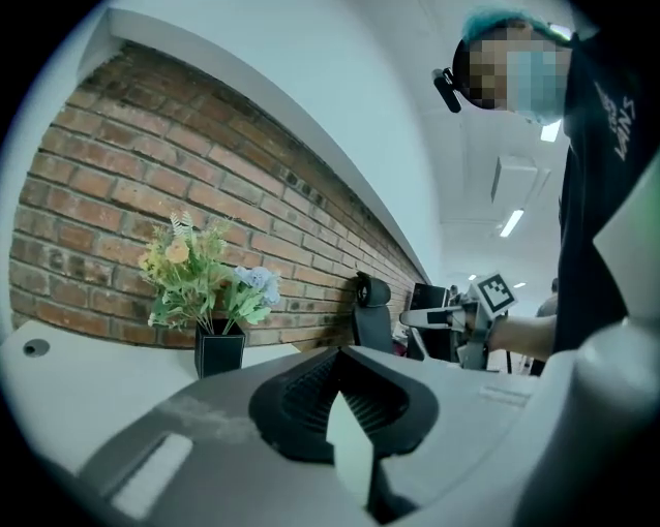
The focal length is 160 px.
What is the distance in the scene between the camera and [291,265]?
0.51m

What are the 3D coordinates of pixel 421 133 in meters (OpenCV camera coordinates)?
(0.989, -1.427, 1.256)

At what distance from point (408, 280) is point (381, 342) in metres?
1.18

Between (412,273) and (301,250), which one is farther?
(412,273)

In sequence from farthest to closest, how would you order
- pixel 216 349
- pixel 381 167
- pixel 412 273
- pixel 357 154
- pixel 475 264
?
pixel 475 264, pixel 412 273, pixel 381 167, pixel 357 154, pixel 216 349

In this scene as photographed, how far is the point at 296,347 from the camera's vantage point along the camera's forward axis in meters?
0.56

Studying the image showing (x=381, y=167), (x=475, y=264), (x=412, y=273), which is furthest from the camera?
(x=475, y=264)

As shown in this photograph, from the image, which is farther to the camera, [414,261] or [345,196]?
[414,261]

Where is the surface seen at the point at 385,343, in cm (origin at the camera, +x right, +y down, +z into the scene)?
(28.3, 41.3, 72.0)

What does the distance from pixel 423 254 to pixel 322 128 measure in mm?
1617

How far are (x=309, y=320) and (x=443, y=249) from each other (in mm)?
4259

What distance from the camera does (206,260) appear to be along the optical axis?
0.784ft

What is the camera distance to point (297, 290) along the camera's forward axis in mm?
544

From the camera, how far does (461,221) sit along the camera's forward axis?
272.7cm

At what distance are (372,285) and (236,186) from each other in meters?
0.61

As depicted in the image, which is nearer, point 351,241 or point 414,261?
point 351,241

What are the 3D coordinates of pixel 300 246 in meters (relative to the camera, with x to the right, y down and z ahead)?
(-0.103, -0.060, 0.536)

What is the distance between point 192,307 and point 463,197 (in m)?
3.60

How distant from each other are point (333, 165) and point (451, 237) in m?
4.10

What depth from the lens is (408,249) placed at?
1.21 meters

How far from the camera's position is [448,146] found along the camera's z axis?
4.834 ft

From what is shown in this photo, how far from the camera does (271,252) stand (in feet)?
1.50

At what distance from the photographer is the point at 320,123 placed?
0.34m
